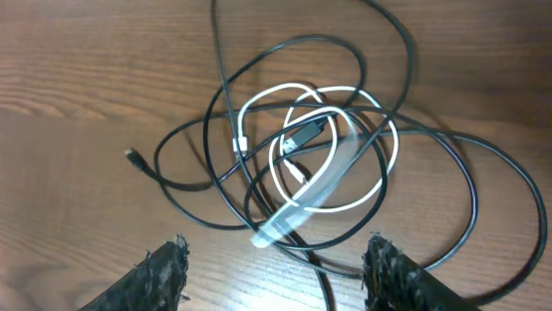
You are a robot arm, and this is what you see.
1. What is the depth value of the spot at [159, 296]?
78 millimeters
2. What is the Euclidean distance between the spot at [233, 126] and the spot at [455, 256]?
232 millimeters
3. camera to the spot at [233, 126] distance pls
336 millimeters
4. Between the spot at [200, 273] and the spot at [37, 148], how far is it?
294 millimeters
